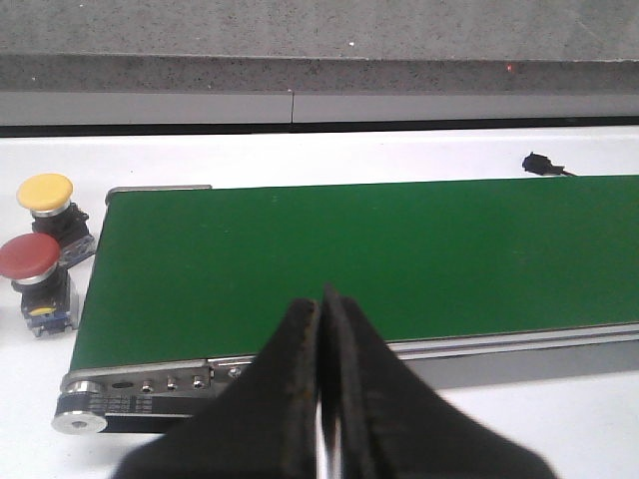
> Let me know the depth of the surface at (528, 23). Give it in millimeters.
603 mm
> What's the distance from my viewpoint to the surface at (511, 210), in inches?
16 in
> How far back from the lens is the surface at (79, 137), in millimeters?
531 mm
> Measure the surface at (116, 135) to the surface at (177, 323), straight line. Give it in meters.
0.31 m
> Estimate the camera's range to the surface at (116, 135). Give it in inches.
21 in
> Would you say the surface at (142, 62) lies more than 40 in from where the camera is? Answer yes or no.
no
